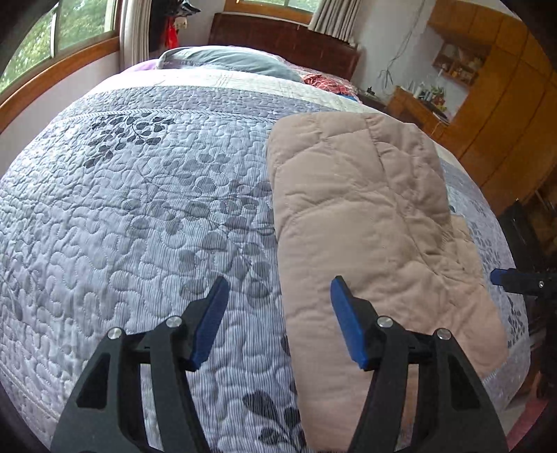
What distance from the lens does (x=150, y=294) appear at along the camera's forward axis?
0.151 metres

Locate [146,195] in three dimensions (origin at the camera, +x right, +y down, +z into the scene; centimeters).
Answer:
(-14.9, -3.7, 20.3)

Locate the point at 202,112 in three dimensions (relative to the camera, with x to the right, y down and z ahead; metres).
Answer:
(-0.140, -0.210, 0.325)

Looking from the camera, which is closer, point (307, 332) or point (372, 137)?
point (307, 332)

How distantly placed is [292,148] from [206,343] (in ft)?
0.539

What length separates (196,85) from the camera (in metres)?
0.395

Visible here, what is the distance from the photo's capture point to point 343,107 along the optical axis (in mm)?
501

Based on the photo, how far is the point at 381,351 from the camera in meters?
0.062

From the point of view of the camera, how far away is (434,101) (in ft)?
6.585

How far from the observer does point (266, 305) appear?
0.176m

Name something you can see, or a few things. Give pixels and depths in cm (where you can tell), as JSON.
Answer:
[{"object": "bed", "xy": [122, 216], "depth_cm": 17.9}, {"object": "dark wooden headboard", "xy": [285, 42]}, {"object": "jacket", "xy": [366, 223], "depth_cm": 14.0}, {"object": "grey-blue pillow", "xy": [226, 61], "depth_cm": 68.0}]

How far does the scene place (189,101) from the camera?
34.1cm

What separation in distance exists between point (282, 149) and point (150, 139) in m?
0.219

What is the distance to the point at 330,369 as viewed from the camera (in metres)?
0.105

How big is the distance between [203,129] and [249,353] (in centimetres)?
31.4

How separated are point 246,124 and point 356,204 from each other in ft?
0.883

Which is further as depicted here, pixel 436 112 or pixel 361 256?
pixel 436 112

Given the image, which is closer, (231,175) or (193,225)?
(193,225)
